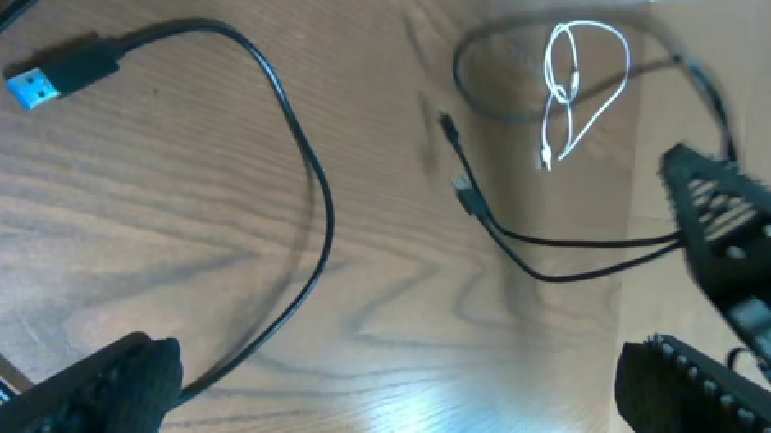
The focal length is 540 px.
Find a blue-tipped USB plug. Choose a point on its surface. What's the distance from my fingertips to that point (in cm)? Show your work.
Where the fingertips would meet: pixel (396, 365), depth ≈ 9.5 cm
Blue-tipped USB plug: pixel (76, 68), depth ≈ 21.2 cm
Ahead = object depth − fingertip depth = 21.2 − 9.5 = 11.7 cm
Right of the fingertips ≈ -13.0 cm
Down from the fingertips ≈ -7.7 cm
Distance = √(ahead² + right² + down²) = √(11.7² + (-13.0)² + (-7.7)²) = 19.1 cm
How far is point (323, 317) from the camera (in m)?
0.342
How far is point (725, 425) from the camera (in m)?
0.071
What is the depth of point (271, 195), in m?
0.303
